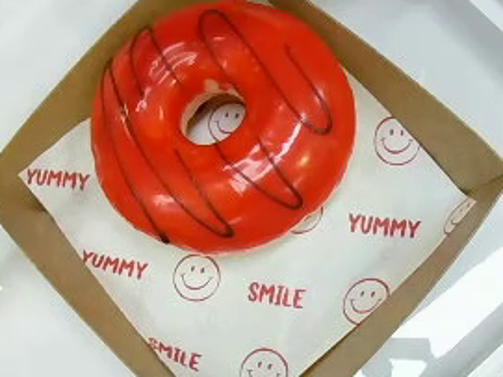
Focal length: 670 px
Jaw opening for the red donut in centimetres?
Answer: 8.9
